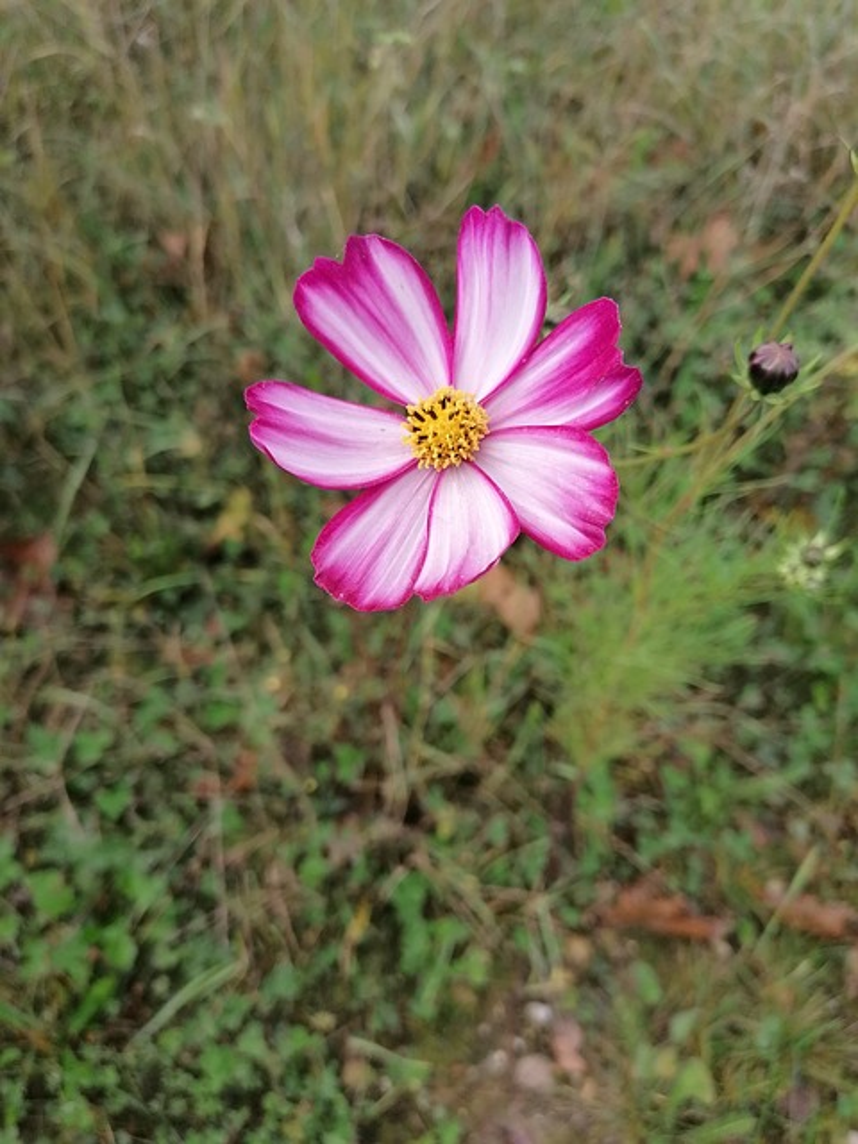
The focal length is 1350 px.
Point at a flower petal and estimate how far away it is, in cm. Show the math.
Position in the image: (496, 301)
Endpoints: (483, 399), (499, 208)
Span in the image = √((499 − 483)² + (399 − 208)²) = 192 px
True span ≈ 3.4 cm
Depth = focal length × true span / span in the image = 1350 × 3.4 / 192 = 23.9 cm
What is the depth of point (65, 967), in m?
0.35
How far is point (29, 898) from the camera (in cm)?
35.9
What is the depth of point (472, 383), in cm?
25.1
